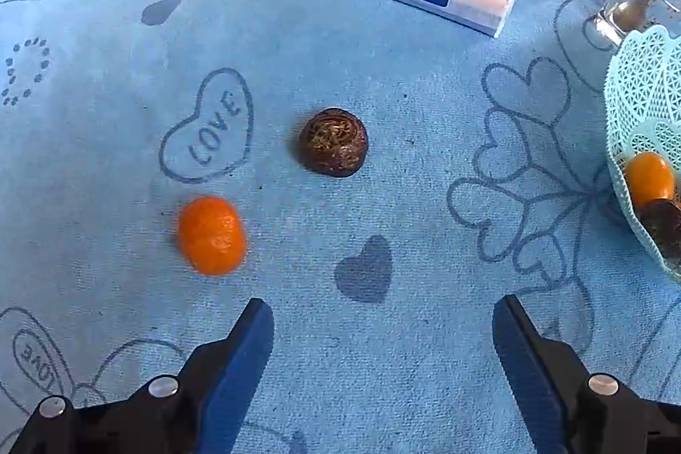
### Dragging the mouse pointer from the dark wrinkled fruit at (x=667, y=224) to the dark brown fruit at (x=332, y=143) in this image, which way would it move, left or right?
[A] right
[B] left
[B] left

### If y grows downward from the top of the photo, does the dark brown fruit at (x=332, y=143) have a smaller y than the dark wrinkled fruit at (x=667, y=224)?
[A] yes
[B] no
[A] yes

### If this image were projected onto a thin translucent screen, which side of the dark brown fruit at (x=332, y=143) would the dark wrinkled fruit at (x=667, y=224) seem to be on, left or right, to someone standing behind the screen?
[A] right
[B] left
[B] left

